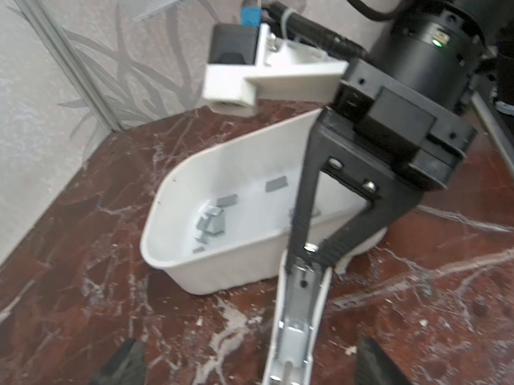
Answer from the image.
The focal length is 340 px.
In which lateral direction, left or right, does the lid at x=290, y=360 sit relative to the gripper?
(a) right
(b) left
(a)
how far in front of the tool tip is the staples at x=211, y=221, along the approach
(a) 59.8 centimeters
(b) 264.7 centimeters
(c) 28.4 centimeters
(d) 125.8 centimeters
(c)
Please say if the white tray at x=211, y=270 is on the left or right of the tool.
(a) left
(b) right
(a)
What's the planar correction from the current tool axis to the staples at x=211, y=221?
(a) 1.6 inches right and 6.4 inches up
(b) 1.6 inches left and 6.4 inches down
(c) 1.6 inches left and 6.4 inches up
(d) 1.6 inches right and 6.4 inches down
(b)
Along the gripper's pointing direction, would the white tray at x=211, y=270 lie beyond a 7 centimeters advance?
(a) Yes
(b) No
(a)
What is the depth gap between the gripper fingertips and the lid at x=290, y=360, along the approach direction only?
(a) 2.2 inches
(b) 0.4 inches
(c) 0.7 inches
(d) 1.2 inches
(a)
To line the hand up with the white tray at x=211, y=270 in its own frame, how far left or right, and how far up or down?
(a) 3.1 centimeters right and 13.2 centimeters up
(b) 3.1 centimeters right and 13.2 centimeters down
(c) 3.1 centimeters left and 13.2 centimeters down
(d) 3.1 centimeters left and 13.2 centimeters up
(c)
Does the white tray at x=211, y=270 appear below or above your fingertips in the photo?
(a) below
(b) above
(b)
